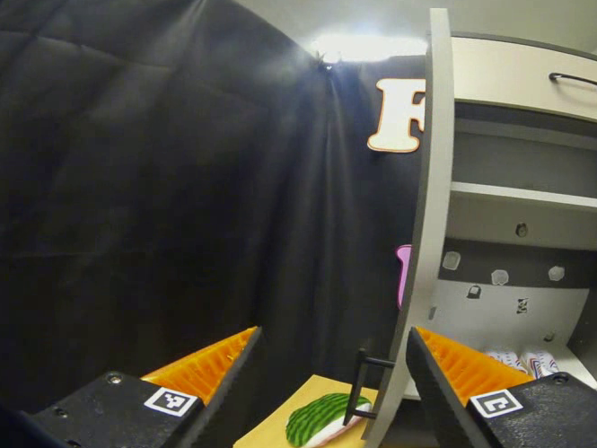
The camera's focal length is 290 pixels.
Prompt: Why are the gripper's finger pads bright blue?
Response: They aren't blue; they're orange.

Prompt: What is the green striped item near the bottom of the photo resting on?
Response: The green striped item is resting on a flat yellowish surface.

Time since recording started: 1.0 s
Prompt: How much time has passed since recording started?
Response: 1.0 s

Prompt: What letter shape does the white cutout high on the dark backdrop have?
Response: The letter F

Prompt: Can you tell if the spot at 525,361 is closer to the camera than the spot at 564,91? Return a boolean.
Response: False

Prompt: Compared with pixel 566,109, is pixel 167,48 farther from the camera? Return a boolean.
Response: True

